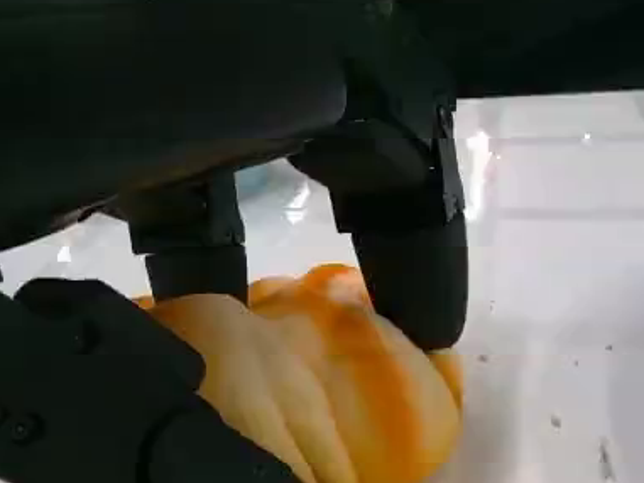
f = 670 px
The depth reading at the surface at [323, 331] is 5.5 inches.
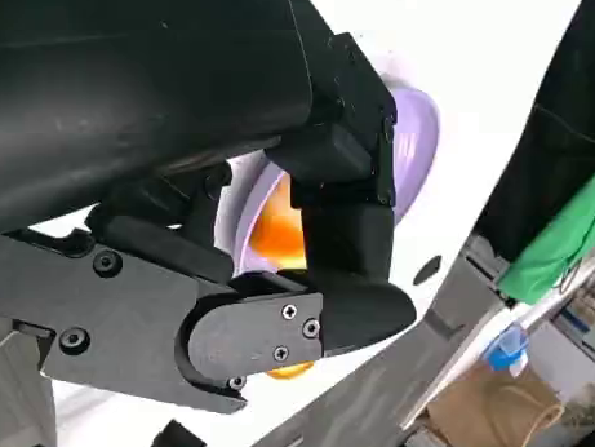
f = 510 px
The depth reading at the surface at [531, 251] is 32.8 inches.
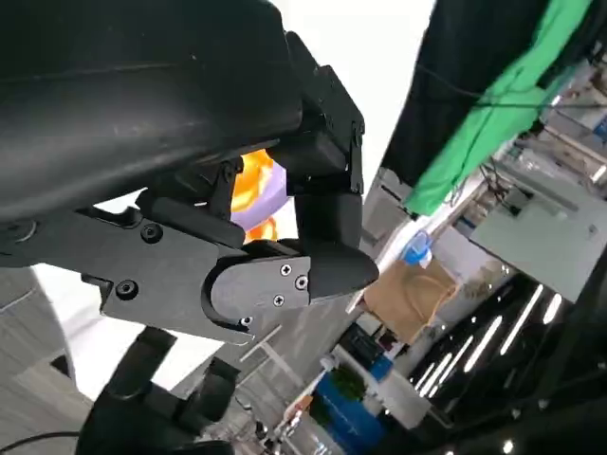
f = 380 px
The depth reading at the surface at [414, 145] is 33.2 inches.
